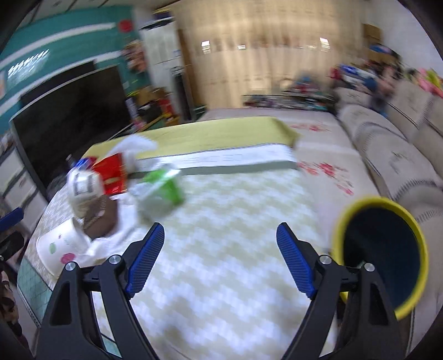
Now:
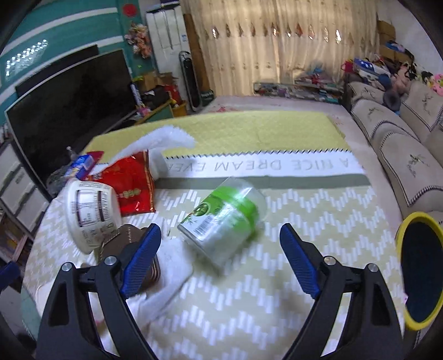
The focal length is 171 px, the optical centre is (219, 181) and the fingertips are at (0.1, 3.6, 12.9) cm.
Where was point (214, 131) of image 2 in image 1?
[178, 138]
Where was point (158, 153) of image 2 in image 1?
[132, 156]
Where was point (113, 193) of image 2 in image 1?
[99, 179]
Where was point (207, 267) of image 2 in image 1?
[149, 222]
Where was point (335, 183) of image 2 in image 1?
[258, 168]
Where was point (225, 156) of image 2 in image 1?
[177, 156]
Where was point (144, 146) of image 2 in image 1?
[120, 149]
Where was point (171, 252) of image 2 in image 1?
[129, 213]
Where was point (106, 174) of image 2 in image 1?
[94, 168]
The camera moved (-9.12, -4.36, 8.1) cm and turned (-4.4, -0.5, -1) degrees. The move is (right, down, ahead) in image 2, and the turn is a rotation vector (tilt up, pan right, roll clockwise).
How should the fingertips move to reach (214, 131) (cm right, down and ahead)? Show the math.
In image 1: (178, 138)
Lens distortion: too large to triangulate
Depth ≈ 31.3 cm
Right of the camera ≈ -1.0 cm
Down from the camera ≈ -9.3 cm
Offset = (right, down, depth) − fingertips = (-1.0, -9.3, 31.3) − (0.1, 3.6, 12.9) = (-1.1, -12.9, 18.4) cm
Would the fingertips close on that exact spot? no
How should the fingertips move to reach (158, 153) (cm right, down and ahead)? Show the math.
In image 1: (132, 156)
Lens distortion: too large to triangulate
Depth ≈ 23.2 cm
Right of the camera ≈ -8.8 cm
Down from the camera ≈ -3.9 cm
Offset = (right, down, depth) − fingertips = (-8.8, -3.9, 23.2) − (0.1, 3.6, 12.9) = (-8.9, -7.5, 10.3) cm
Would the fingertips close on that exact spot? no
